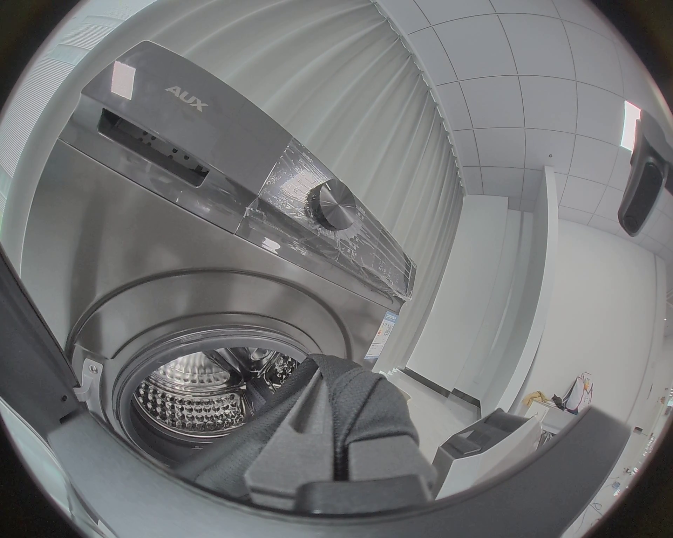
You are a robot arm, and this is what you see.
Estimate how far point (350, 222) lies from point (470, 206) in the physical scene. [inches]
124.3 inches.
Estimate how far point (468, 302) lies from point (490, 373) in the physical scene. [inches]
39.4 inches.
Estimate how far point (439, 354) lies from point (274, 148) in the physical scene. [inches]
105.6 inches.
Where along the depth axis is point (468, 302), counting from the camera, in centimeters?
205.6 centimeters.
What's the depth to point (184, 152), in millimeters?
104 millimeters.
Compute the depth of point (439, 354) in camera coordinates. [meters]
2.057 meters.
